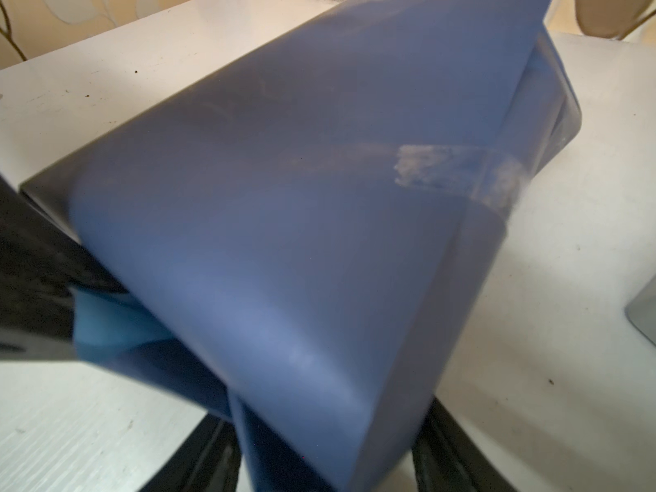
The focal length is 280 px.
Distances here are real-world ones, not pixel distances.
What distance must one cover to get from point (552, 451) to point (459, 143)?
4.22 inches

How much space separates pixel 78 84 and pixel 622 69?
586mm

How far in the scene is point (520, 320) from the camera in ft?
0.420

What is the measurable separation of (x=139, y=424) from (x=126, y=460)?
11 millimetres

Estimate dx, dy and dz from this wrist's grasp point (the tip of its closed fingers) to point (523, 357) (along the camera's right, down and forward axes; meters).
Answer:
(0.084, -0.005, 0.024)

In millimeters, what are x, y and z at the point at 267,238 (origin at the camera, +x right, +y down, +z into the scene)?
(-14, -2, 66)

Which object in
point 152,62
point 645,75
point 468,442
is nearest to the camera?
point 468,442

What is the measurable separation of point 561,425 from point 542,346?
0.091 ft

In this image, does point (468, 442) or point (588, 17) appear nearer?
point (468, 442)

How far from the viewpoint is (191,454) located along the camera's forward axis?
0.239 ft

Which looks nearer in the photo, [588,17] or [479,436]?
[479,436]

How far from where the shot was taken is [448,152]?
0.084 metres

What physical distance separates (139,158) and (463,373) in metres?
0.144

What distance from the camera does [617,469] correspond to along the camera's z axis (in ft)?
0.322

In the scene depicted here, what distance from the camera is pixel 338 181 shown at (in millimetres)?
76

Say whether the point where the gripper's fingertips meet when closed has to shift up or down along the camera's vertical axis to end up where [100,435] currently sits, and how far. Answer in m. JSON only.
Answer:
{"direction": "down", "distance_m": 0.023}

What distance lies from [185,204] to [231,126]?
0.118 ft

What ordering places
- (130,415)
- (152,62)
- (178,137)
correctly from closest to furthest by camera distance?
(178,137)
(130,415)
(152,62)

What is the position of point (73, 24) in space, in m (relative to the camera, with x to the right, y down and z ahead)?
(-0.437, -0.354, 0.456)

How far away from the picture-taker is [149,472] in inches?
4.13

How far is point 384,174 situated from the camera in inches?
3.07

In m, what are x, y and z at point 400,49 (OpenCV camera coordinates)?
(0.033, -0.083, 0.125)

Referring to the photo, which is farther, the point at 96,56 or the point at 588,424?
the point at 96,56

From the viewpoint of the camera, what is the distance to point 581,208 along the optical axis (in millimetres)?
161

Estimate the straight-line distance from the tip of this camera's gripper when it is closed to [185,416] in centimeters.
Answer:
6.4

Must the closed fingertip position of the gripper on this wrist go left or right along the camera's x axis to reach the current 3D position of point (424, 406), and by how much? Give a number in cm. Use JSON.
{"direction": "right", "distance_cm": 2.7}

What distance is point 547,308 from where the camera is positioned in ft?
0.427
